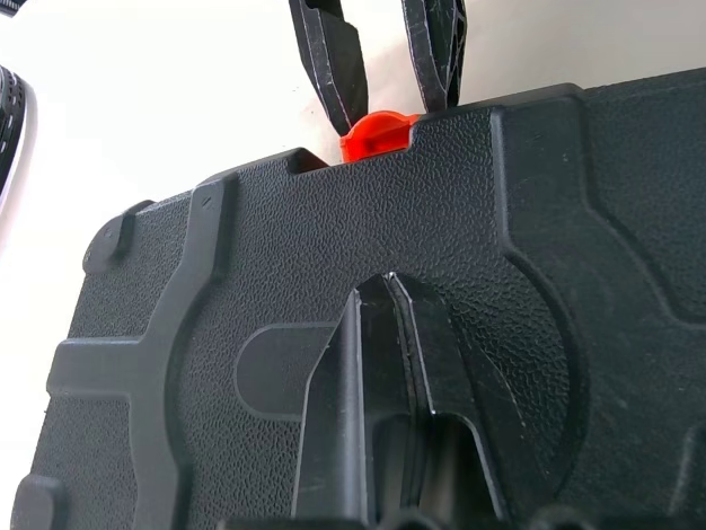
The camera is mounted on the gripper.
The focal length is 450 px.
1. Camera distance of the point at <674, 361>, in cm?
About 7.9 cm from the camera.
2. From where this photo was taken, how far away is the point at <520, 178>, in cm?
About 10.0 cm.
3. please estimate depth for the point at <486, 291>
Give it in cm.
Close to 9.7 cm.
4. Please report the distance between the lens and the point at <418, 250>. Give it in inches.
The depth is 4.2 in.
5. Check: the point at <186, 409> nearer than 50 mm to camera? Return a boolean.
False
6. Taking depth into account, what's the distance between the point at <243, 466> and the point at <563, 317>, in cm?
Around 8.2 cm, point to point.
